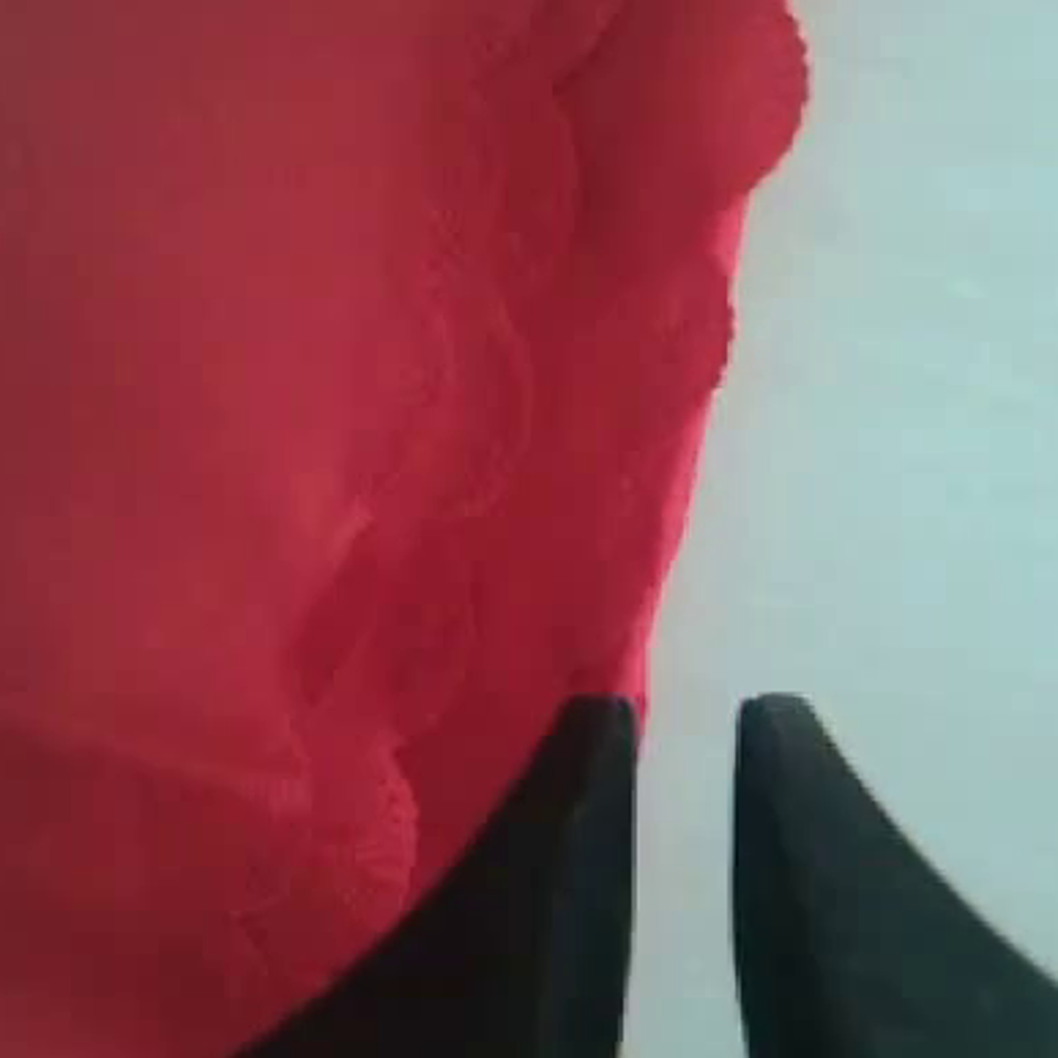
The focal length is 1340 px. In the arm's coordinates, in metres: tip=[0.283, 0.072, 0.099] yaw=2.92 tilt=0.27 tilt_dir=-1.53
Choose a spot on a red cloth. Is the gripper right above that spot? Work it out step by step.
Red cloth: pixel (220, 231)
Where the gripper would land: (722, 557)
Offset right in the image ≈ -0.087 m
Offset up in the image ≈ 0.054 m
Image right, in the arm's axes = (cos(yaw), sin(yaw)) = (cos(2.92), sin(2.92)) = (-0.976, 0.220)
Image up, in the arm's axes = (-sin(yaw), cos(yaw)) = (-0.220, -0.976)
Move = offset right × image right + offset up × image up = -0.087 × (-0.976, 0.220) + 0.054 × (-0.220, -0.976) = (0.073, -0.072) m
Target = tip + move = (0.283, 0.072) + (0.073, -0.072) = (0.356, 0.000) m
Distance to move = √(0.073² + (-0.072)²) = 0.103 m
Lined up (within 0.02 m)? 0.103 ≥ 0.02, so no
